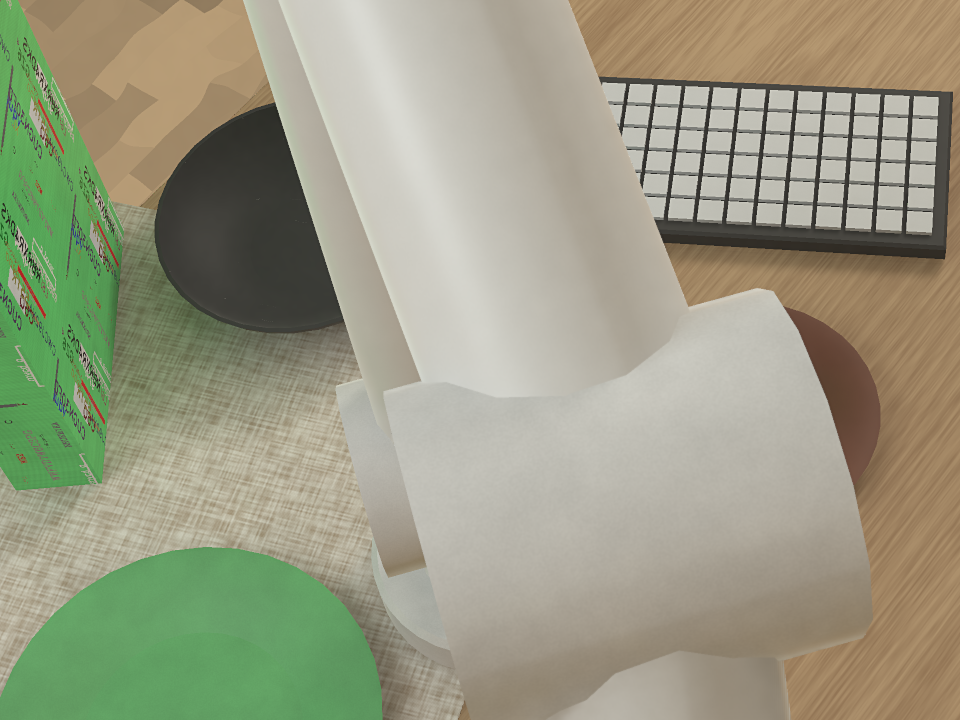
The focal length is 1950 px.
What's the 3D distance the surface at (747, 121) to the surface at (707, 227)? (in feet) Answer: 0.3
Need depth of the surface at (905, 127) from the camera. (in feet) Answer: 4.2
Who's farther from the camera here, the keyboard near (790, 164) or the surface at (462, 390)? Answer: keyboard near (790, 164)
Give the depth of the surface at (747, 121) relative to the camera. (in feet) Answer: 4.3
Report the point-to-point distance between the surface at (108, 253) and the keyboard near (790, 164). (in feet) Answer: 1.5
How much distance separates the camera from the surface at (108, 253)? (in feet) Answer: 4.3
